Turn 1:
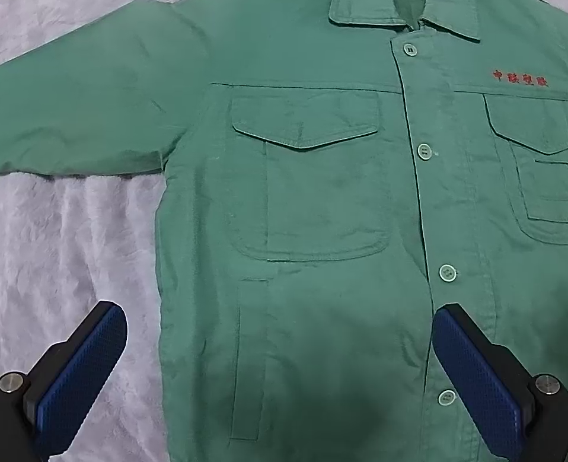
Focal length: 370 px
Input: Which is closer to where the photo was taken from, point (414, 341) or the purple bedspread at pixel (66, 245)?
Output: point (414, 341)
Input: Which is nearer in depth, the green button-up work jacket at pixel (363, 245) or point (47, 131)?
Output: the green button-up work jacket at pixel (363, 245)
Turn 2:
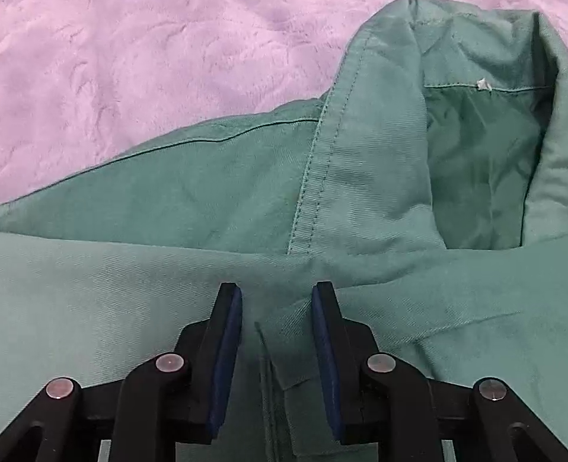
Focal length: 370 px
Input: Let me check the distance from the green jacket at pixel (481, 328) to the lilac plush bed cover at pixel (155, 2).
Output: 8.2in
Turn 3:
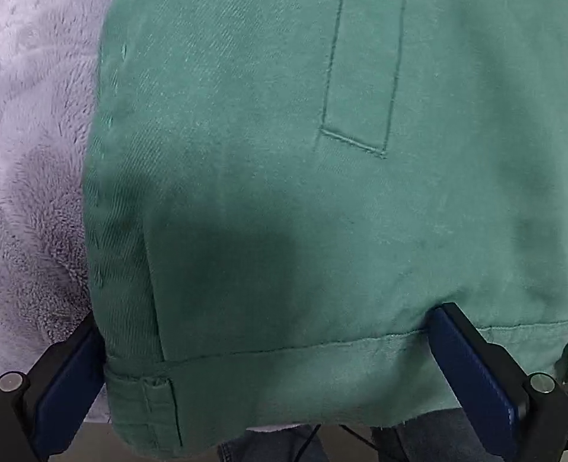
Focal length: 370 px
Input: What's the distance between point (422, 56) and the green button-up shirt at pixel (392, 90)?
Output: 0.7in
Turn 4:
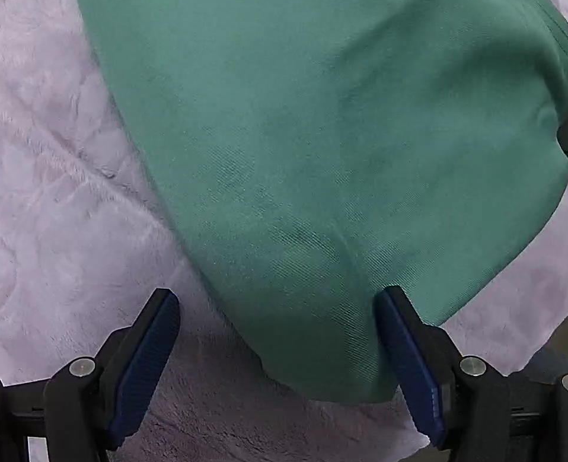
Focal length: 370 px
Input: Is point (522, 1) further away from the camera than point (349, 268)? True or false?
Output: true
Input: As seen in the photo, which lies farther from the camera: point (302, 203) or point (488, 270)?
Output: point (488, 270)
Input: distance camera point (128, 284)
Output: 4.9in
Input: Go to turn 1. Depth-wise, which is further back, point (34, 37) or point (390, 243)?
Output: point (34, 37)
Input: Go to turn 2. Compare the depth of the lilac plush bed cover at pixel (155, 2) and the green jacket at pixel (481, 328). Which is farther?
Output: the lilac plush bed cover
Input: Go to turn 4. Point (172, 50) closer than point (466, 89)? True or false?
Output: true
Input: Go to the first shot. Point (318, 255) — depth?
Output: 11.3in
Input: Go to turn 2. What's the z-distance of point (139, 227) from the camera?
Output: 4.8in
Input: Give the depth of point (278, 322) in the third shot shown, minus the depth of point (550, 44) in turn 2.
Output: -1.1in
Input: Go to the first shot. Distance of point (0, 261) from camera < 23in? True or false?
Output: true
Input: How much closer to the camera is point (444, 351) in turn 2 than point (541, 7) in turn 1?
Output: 7.6in
